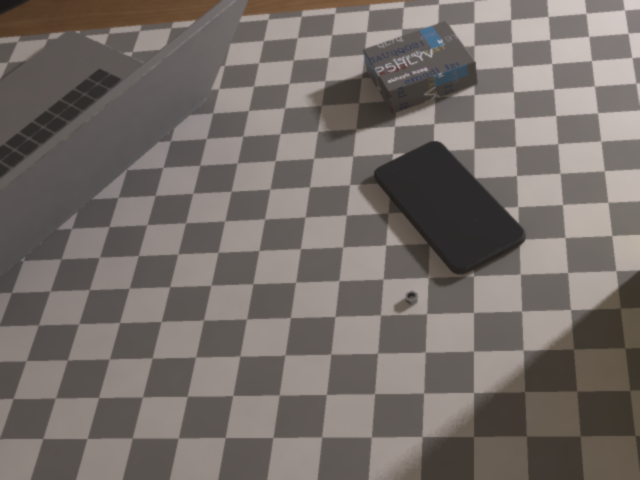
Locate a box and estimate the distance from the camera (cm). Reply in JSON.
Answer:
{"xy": [420, 67], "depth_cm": 96.8}

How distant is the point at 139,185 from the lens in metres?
0.971

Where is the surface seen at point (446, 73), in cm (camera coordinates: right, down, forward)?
(11.8, -15.6, 95.9)

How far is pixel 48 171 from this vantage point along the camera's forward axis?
78.9 cm

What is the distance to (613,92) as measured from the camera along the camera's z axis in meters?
0.939

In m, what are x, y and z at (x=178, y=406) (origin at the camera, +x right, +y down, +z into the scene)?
(-0.110, 0.129, 0.794)

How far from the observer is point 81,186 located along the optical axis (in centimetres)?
90.7

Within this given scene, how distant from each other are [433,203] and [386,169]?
0.062m

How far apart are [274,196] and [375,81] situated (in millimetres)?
164

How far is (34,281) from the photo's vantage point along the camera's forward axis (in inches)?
35.89

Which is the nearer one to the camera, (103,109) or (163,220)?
(103,109)

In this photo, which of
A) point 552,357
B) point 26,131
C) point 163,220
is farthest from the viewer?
point 26,131

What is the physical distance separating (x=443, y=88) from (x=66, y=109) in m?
0.384

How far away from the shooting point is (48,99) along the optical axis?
1066 mm

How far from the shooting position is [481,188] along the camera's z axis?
87.8 cm

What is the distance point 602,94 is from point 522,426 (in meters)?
0.359

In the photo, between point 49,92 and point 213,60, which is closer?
point 213,60

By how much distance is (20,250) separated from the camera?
2.987 feet
